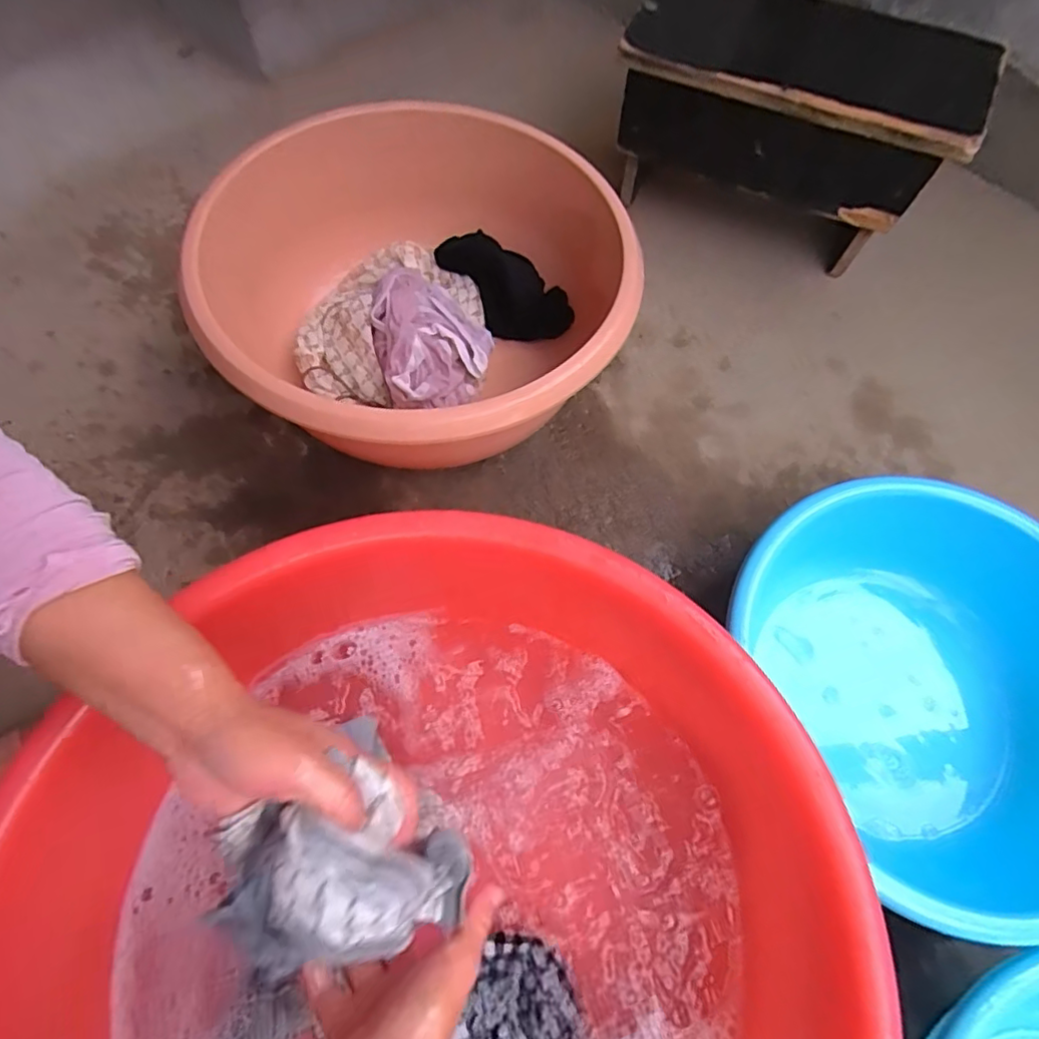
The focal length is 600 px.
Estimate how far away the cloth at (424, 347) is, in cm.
66.3
